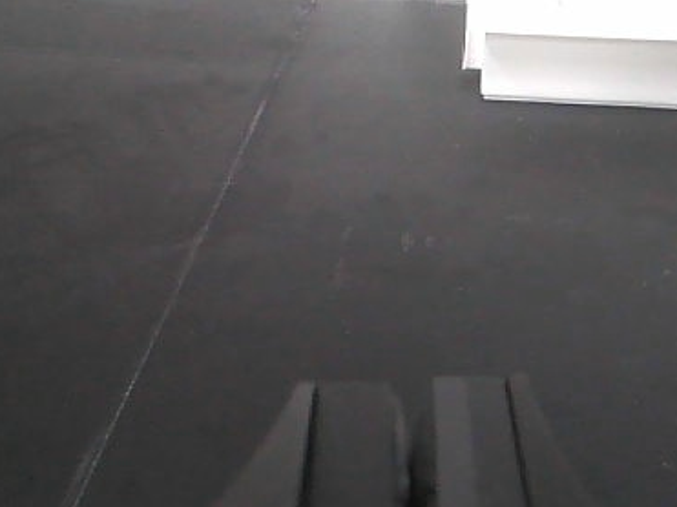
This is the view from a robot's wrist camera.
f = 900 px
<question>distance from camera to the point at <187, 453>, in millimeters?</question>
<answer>320 millimeters</answer>
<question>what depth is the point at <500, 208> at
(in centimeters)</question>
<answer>44.9 centimeters</answer>
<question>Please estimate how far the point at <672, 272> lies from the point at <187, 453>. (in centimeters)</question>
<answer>22.8 centimeters</answer>
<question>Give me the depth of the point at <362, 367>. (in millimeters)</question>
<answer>355 millimeters</answer>
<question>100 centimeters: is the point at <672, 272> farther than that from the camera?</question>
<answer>no</answer>
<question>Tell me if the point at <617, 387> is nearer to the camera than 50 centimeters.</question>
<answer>yes</answer>
